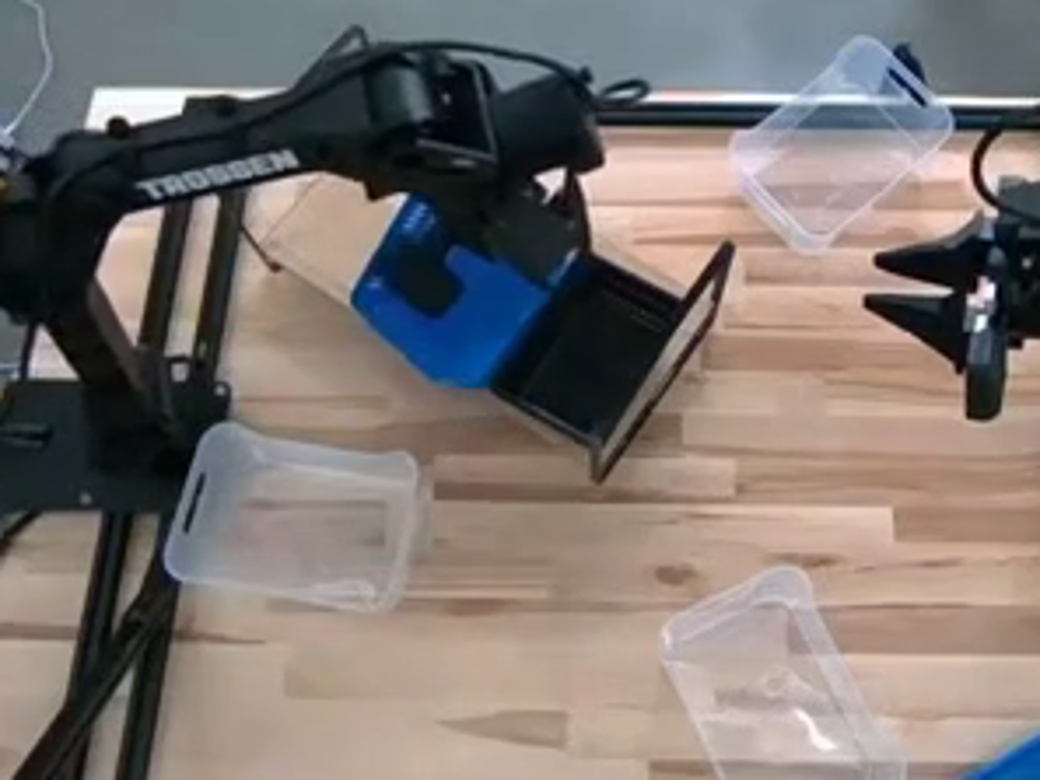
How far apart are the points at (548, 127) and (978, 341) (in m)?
0.296
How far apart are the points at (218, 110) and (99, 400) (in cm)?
33.5
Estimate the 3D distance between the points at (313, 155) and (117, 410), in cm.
35.3
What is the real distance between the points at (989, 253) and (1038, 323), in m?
0.066
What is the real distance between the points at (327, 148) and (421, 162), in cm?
5.5
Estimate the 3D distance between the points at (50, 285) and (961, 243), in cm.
57.9
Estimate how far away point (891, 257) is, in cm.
77.4
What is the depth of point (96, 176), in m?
0.642
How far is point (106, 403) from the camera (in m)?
0.879
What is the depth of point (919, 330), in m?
0.744
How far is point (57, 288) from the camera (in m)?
0.677
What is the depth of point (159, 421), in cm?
90.6
